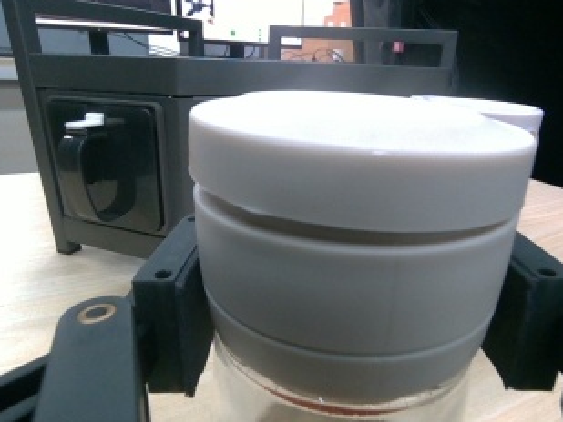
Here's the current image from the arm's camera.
**Range to the lidded jar @ x=358, y=246? (in mm) Return JSON.**
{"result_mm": 56}

**Find out if pixel x=461, y=80 is farther than 1000 millimetres from the camera
Return JSON.**
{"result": true}

**How distant is the lidded jar @ x=358, y=246 from pixel x=543, y=10? (in mm) Return JSON.**
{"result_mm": 1543}

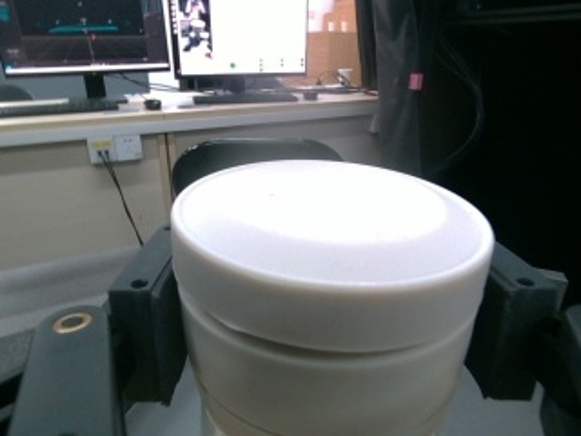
**Range to the lid @ x=331, y=249? (in mm) Return JSON.**
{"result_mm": 67}

**Find out if pixel x=467, y=267 is farther than 100 millimetres from the camera
Return JSON.**
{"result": false}

**How distant is pixel x=262, y=387 from the lid @ x=331, y=249? (in mm) Return JSON.**
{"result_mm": 26}

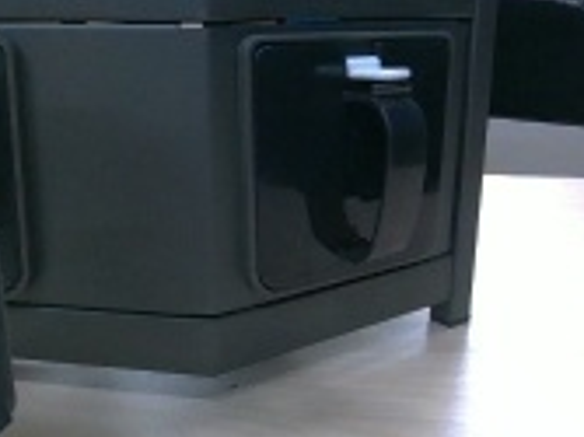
**Range to pixel x=201, y=305? (in mm) Return JSON.**
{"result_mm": 221}

**Find out if pixel x=19, y=40 is farther than 100 millimetres from the camera
Return JSON.**
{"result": true}

**How distant is pixel x=8, y=47 from pixel x=312, y=1? (in mm) Return JSON.**
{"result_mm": 85}

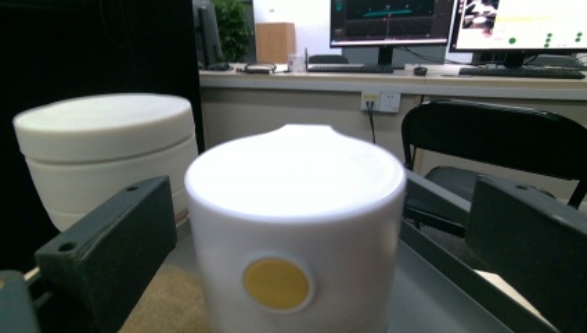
**Range to pixel x=375, y=140? (in mm) Return JSON.**
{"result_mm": 1483}

**Find out if pixel x=128, y=24 is farther than 2400 millimetres from the camera
Return JSON.**
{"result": false}

**How distant is pixel x=575, y=129 from pixel x=375, y=140? (in mm) Return JSON.**
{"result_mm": 857}

